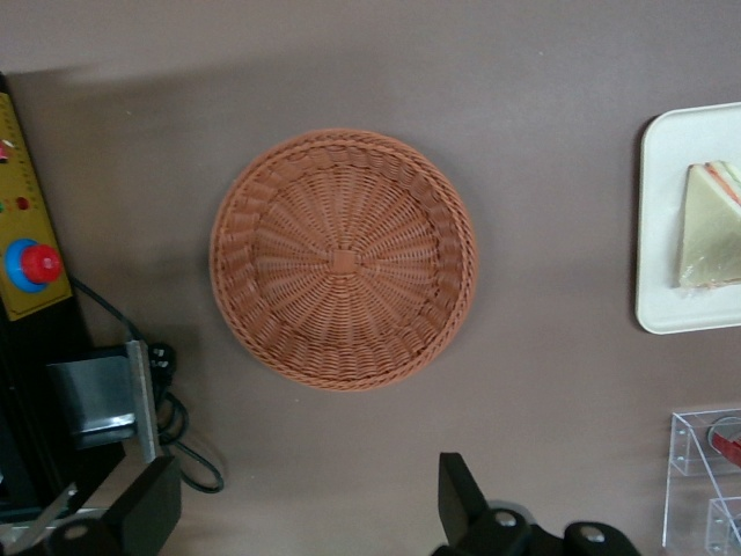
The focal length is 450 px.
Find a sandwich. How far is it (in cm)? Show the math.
Position in the image: (711, 234)
Edges: (709, 162), (709, 286)
Size in pixels = 286 - 162 = 124 px
Actual size: about 14.2 cm
Distance from the camera = focal length * actual size / size in pixels = 450 * 14.2 / 124 = 51.5 cm
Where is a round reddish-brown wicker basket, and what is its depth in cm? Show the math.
Position in the image: (343, 246)
Edges: (211, 260), (476, 260)
Size in pixels = 476 - 211 = 265 px
Actual size: about 29.0 cm
Distance from the camera = focal length * actual size / size in pixels = 450 * 29.0 / 265 = 49.2 cm
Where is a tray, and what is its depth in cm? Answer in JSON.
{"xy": [683, 138], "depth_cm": 50.7}
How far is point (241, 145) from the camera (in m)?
0.512
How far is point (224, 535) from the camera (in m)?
0.649
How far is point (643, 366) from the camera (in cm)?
57.8
